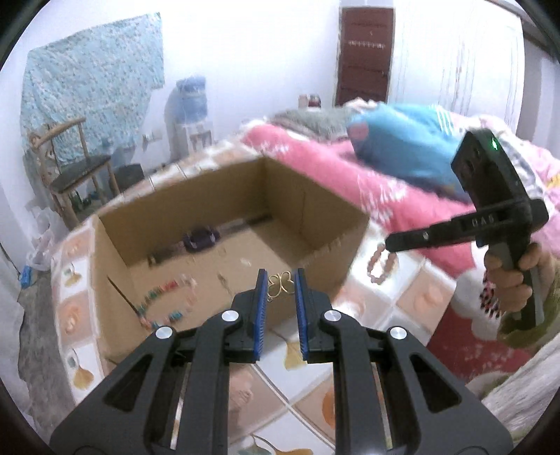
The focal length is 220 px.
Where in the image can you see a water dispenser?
(191, 116)

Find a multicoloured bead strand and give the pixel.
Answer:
[158, 301]

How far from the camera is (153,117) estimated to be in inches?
55.22

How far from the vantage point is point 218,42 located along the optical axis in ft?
4.462

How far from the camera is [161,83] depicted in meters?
1.287

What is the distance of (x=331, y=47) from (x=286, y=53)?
2.853ft

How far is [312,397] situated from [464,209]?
550 mm

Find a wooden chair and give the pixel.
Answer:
[74, 168]

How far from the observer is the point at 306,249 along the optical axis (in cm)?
34.7

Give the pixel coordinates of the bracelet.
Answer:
(380, 264)

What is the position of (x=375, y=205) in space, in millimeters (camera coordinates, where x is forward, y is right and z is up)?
(433, 204, 38)

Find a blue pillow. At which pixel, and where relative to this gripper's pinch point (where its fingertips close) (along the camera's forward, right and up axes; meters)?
(403, 147), offset (0.339, 0.316, 0.231)

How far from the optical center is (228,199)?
1.195 feet

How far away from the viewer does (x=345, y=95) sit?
2509 mm

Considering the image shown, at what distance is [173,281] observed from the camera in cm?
27.5

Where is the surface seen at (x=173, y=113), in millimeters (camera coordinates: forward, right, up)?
(1508, -935, 944)

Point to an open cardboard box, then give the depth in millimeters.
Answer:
[315, 277], 220 millimeters

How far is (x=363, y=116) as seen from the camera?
52.4cm

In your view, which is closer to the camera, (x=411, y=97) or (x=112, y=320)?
(x=112, y=320)

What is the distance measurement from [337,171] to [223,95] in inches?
68.53

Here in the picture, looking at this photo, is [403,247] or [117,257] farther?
[117,257]

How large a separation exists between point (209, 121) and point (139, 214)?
160.9 centimetres

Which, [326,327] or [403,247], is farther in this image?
[403,247]
